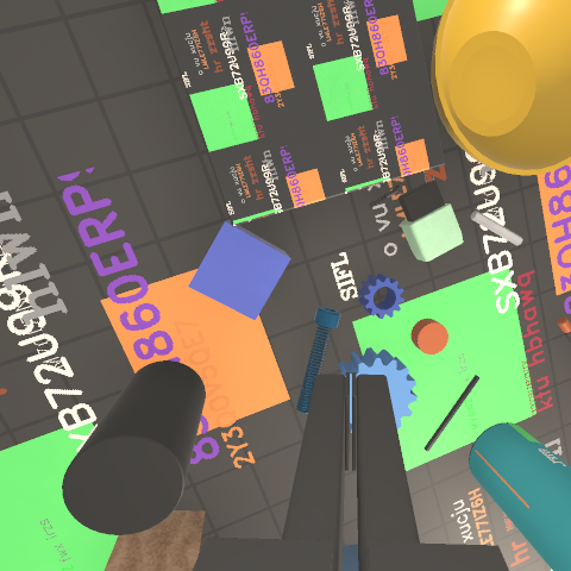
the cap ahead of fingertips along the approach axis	14cm.
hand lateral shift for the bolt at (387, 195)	Right: 2cm.
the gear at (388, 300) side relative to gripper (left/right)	Right.
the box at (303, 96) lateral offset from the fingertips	Left: 2cm.
